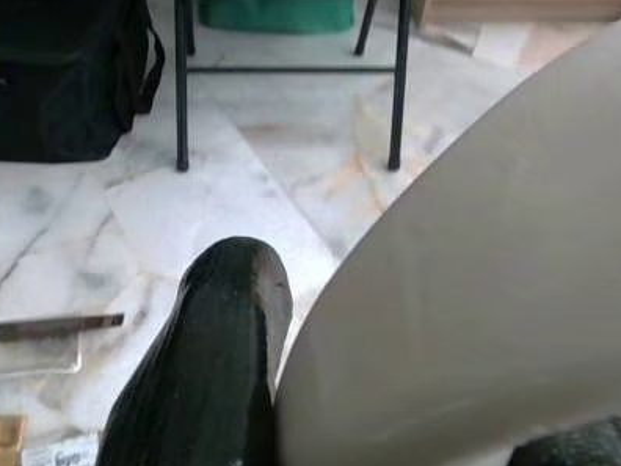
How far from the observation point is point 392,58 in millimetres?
1388

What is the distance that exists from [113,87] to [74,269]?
1.087 feet

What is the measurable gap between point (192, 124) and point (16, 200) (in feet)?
1.152

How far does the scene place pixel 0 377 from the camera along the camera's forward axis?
797 millimetres

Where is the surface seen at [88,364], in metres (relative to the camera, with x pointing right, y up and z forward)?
(-0.303, -0.179, 0.828)

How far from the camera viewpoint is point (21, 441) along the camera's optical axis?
0.733 meters

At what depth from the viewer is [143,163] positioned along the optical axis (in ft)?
3.589

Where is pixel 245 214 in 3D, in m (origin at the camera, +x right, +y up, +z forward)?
(-0.110, 0.032, 1.040)

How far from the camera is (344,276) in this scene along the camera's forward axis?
6.5cm

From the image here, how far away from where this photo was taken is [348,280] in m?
0.064

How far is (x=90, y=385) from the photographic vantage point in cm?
80.9

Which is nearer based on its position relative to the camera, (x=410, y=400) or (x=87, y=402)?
(x=410, y=400)

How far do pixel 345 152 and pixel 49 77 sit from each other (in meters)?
0.530

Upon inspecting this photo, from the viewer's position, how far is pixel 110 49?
101.2 cm

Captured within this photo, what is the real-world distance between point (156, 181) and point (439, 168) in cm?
104.7

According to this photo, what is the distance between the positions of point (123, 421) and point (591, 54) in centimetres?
5.5

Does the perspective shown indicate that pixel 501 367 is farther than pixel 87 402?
No

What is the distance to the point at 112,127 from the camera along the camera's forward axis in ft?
3.559

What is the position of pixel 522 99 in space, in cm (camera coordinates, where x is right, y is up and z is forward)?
(2.0, 1.3, 6.2)

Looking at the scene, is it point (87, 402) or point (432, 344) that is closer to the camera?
point (432, 344)
